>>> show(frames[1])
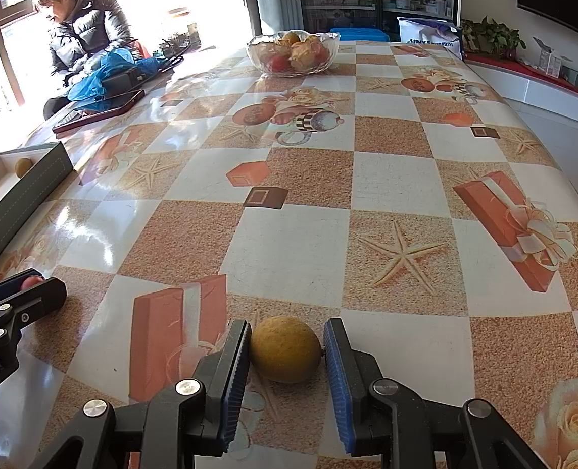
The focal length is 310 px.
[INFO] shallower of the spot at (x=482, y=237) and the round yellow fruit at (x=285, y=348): The round yellow fruit at (x=285, y=348)
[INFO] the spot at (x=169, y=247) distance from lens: 0.173 meters
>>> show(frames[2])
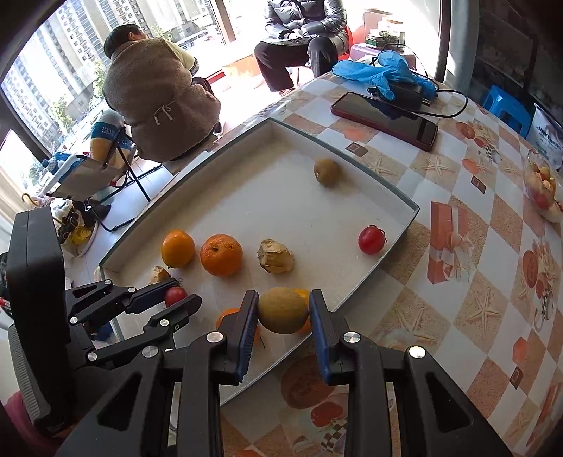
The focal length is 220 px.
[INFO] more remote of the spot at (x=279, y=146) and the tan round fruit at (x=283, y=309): The spot at (x=279, y=146)
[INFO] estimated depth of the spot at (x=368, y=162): 0.232 meters
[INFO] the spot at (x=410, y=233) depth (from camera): 0.186 meters
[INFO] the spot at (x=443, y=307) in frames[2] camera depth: 0.150 meters
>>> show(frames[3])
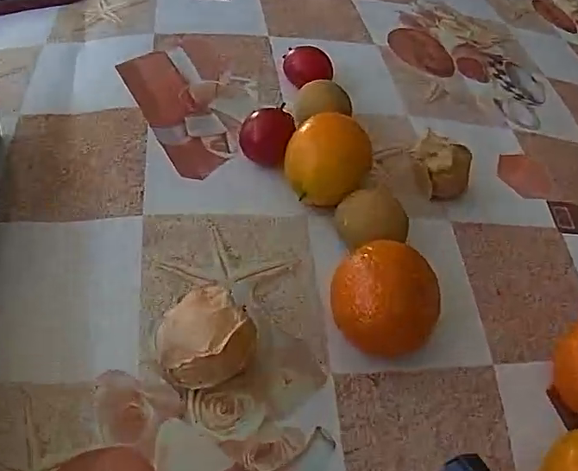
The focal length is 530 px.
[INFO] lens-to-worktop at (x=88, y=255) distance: 0.182 meters
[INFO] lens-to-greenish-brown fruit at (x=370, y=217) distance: 0.188 meters
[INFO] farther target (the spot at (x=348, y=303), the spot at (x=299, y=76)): The spot at (x=299, y=76)
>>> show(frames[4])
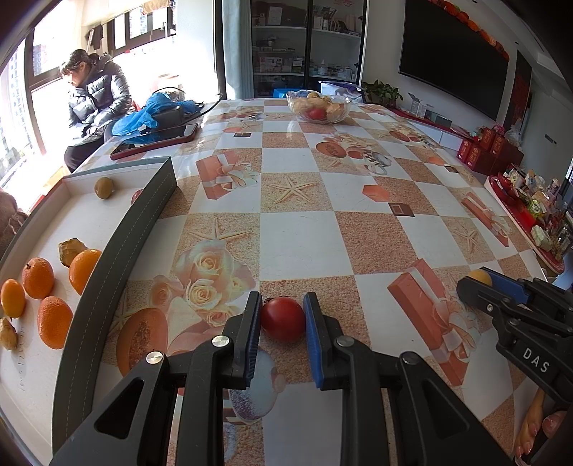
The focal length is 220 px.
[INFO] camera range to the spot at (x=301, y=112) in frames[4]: 0.339 meters
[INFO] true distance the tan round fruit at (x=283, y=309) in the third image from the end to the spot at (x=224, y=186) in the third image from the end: 0.188 meters
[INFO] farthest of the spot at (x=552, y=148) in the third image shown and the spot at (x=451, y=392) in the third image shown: The spot at (x=552, y=148) in the third image shown
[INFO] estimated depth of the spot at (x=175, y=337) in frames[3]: 0.152 meters
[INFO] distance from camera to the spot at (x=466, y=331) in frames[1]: 0.118 meters
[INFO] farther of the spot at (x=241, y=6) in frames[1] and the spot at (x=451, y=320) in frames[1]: The spot at (x=241, y=6) in frames[1]
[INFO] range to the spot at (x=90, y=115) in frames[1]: 0.378 meters
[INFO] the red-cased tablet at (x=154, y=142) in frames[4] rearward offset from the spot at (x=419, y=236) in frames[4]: 0.119 meters
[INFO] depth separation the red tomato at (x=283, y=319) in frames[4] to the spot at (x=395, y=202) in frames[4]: 0.099 meters
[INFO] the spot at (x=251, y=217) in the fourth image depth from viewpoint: 0.178 meters
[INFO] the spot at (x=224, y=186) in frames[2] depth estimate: 0.247 meters
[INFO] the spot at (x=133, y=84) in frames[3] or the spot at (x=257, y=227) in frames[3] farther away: The spot at (x=133, y=84) in frames[3]
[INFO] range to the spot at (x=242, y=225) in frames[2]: 0.218 meters
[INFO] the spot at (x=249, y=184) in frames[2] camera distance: 0.241 meters
